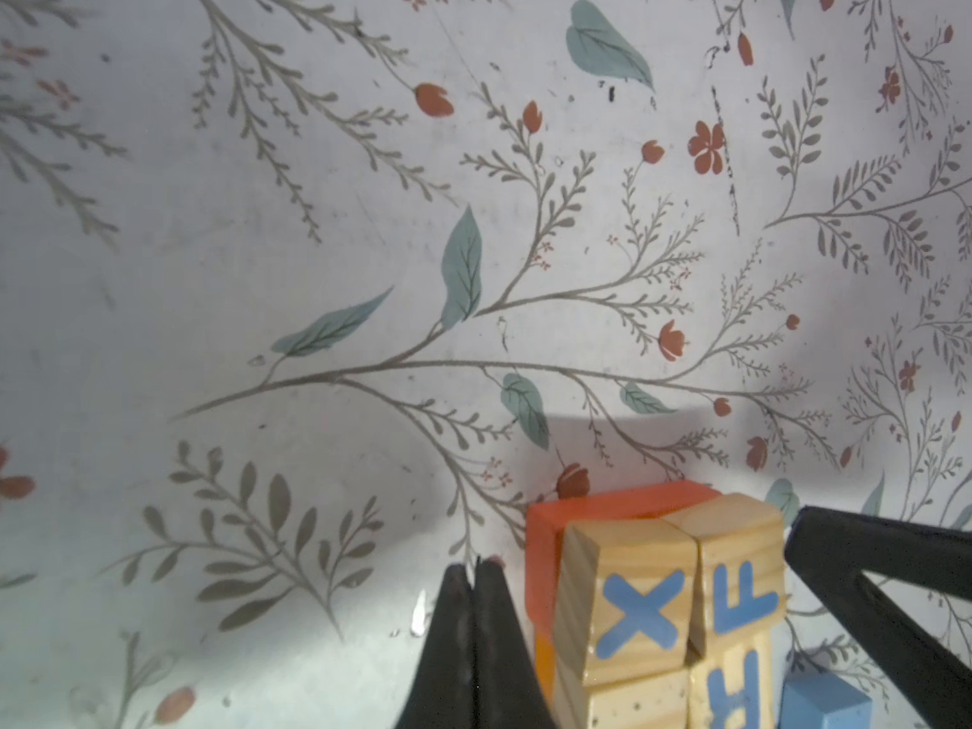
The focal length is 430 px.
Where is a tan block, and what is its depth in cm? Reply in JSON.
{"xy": [734, 525], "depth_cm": 11.1}
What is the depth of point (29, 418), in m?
0.082
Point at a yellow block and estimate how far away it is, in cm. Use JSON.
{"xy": [730, 662], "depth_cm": 11.2}
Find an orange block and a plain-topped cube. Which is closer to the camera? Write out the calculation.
Orange block: pixel (652, 501), depth: about 12.4 cm
Plain-topped cube: pixel (627, 563), depth: about 9.8 cm
Comparison: 9.8 < 12.4
Closer to the camera: plain-topped cube
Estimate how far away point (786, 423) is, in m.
0.161
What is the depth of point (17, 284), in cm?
8.1
